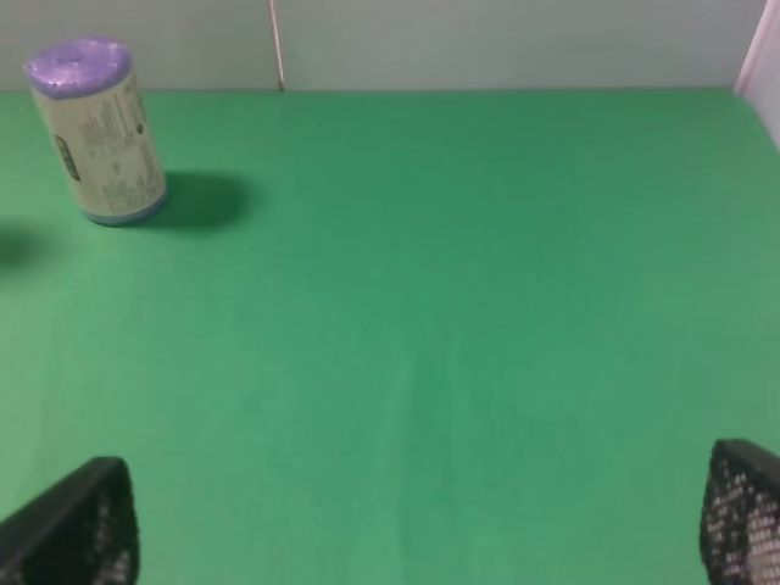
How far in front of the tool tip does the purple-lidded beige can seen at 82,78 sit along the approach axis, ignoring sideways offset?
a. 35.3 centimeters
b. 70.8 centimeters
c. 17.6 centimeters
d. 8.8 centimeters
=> a. 35.3 centimeters
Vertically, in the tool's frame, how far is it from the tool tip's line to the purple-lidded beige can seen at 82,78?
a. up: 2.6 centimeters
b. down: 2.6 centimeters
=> a. up: 2.6 centimeters
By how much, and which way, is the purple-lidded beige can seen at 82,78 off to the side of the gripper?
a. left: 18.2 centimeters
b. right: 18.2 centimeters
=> a. left: 18.2 centimeters
